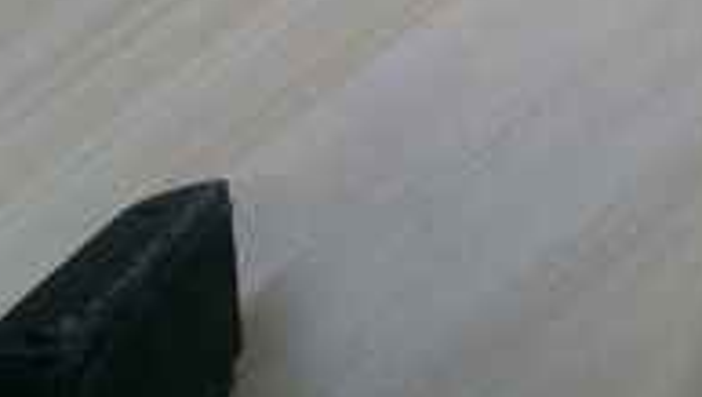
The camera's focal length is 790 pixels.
* **camera-nearest of point (x=27, y=67) and point (x=460, y=329):** Point (x=460, y=329)
* **point (x=692, y=12) depth beyond point (x=594, y=336):** 2.0 cm
* **point (x=620, y=267) behind point (x=136, y=384) (depth):** 3.5 cm
* **point (x=543, y=227) to point (x=620, y=267) straight line:** 1.2 cm
* **point (x=543, y=227) distance from viewpoint:** 11.2 cm
